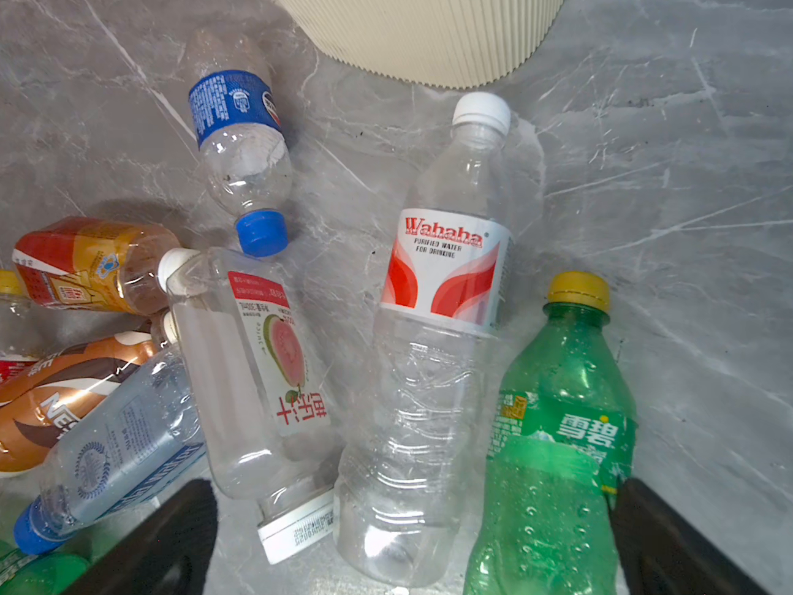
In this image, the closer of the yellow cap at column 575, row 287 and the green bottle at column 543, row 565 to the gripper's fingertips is the green bottle.
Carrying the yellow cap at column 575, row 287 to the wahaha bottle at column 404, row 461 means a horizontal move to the left in the frame.
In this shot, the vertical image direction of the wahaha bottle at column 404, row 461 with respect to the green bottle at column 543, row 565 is up.
